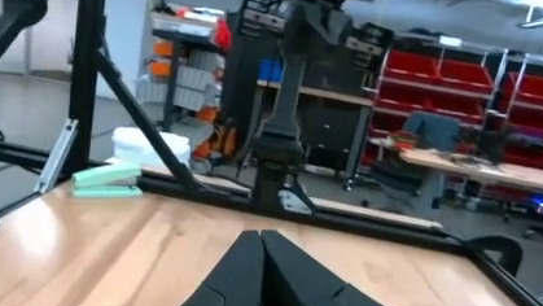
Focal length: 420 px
How much farther pixel column 432, row 152 is than pixel column 324, row 17 from the camera: 2.3 metres.
Measured from the camera, pixel column 508, row 43 is 5.0 metres away.
Along the camera's viewing axis, pixel column 200, row 82 is 2.8 metres out.
In the comparison between pixel column 242, row 66 and pixel column 122, row 8, the closer to the camera is pixel column 242, row 66.
The distance from the camera to pixel column 136, row 302 is 0.4 metres.
The direct distance between pixel column 432, row 152 and pixel column 508, row 43 works out to 3.0 metres.
